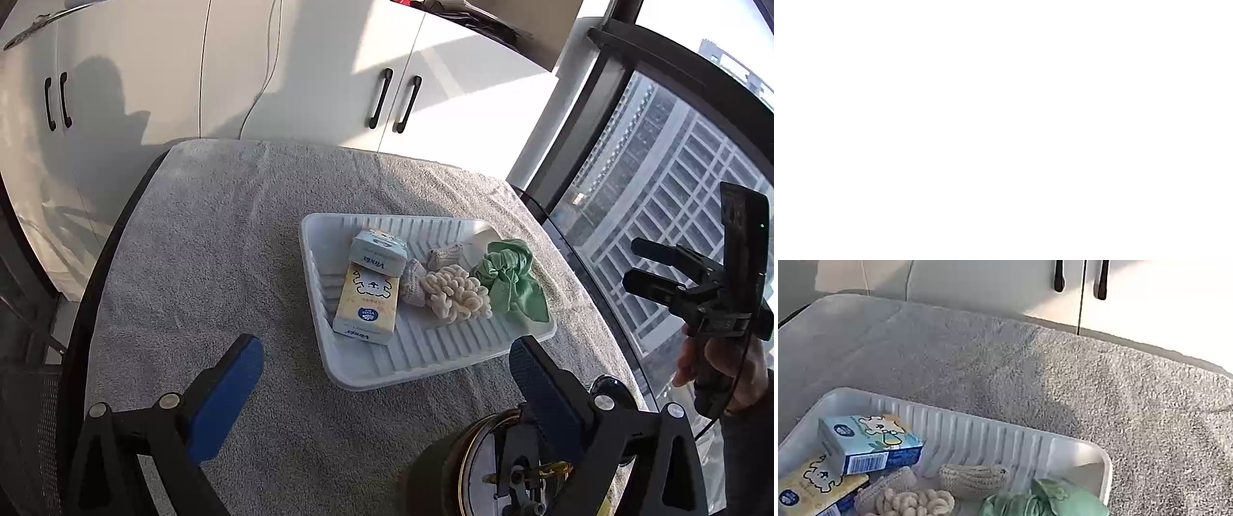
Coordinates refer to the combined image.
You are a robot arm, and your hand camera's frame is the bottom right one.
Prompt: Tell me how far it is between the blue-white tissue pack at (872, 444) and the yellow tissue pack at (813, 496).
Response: 6.3 cm

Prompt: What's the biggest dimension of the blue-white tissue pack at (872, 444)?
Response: 8.2 cm

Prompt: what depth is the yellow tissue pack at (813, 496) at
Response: 29.7 cm

